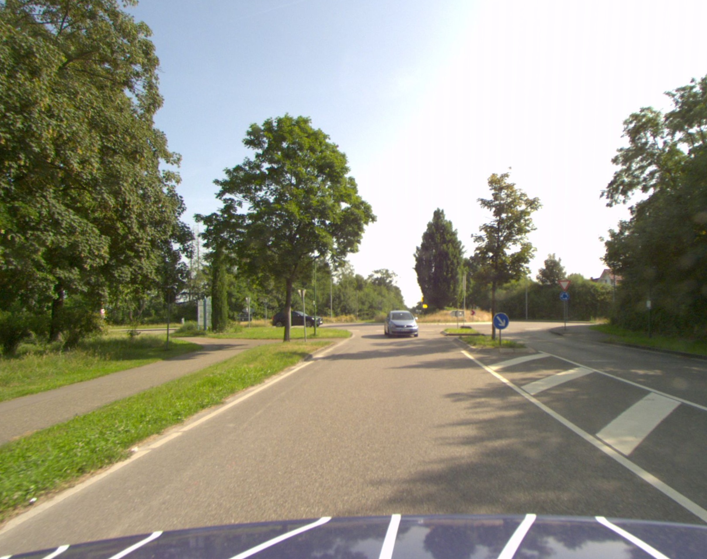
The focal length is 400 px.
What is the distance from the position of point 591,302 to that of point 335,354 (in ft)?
154

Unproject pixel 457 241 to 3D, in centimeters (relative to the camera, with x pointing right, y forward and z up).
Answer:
(1122, 4150, 400)

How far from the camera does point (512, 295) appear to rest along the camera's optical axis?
5663cm

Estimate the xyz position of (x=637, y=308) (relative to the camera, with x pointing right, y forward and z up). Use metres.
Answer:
(16.25, 20.93, -1.61)

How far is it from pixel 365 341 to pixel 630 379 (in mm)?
14614

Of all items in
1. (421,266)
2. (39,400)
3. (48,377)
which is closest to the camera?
(39,400)

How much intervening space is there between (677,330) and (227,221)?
21784 mm

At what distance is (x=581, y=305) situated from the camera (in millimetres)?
50315

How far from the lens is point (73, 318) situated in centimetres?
1819

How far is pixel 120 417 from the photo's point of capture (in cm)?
696

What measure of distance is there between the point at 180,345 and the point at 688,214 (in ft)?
76.6

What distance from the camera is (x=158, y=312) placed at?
214ft

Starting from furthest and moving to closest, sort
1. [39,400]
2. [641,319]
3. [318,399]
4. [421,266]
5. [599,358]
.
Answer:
[421,266], [641,319], [599,358], [39,400], [318,399]

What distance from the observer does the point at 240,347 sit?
813 inches

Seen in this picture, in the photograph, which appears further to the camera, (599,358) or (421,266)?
(421,266)

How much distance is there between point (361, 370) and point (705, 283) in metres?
18.9

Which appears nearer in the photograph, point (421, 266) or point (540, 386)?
point (540, 386)

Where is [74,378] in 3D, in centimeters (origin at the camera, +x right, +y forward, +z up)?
(-756, 1167, -276)

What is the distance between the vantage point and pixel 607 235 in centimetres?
2853

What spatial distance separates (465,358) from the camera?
12568mm

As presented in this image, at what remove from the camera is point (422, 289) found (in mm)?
42028

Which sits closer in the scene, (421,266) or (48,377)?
(48,377)

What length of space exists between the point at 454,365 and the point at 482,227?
7784 mm
